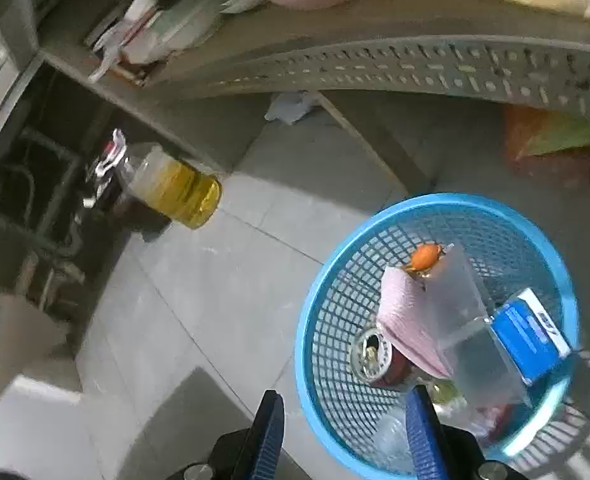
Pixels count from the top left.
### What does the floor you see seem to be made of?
Grey tiles

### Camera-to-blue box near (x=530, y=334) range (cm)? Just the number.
17.4

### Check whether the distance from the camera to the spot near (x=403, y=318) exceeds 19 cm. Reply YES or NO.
YES

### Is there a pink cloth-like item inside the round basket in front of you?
Yes, there is.

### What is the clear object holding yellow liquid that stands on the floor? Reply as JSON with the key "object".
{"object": "bottle"}

